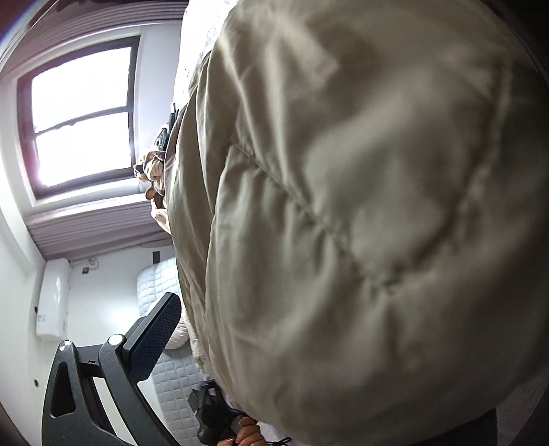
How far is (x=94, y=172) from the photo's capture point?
144.1 cm

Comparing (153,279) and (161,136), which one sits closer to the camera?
(161,136)

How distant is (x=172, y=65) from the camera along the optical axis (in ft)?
3.39

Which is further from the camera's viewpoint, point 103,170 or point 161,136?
point 103,170

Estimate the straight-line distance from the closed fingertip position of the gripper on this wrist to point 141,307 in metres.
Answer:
1.68

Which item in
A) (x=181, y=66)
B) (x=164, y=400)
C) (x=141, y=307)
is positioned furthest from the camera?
(x=141, y=307)

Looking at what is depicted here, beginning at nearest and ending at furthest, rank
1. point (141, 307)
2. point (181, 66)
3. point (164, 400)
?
1. point (181, 66)
2. point (164, 400)
3. point (141, 307)

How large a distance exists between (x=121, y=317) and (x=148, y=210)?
3.258 ft

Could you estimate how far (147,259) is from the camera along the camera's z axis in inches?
76.02

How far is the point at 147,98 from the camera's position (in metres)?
1.13

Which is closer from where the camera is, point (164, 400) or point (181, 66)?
point (181, 66)

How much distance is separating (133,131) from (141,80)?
1.521 ft

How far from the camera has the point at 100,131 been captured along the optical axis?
4.034ft

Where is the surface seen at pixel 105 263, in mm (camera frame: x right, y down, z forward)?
(-1663, 293, 1695)

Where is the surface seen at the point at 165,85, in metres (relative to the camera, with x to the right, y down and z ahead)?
(-0.742, -1.076, 1.124)

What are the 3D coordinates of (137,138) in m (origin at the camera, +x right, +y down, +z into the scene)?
(-1.029, -0.753, 1.314)

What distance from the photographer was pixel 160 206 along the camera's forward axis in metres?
0.89

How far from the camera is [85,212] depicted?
53.89 inches

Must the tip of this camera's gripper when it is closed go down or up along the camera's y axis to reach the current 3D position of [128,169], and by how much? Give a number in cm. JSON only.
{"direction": "up", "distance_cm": 64.5}

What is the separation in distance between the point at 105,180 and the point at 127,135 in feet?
1.67

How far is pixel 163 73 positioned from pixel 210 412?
1.77 meters

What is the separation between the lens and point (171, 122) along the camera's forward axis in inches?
30.25

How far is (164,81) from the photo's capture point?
1094mm

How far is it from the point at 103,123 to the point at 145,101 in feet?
1.62

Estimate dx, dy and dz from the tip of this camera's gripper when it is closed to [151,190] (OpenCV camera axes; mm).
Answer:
(-553, -246, 749)

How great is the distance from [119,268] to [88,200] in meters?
0.74
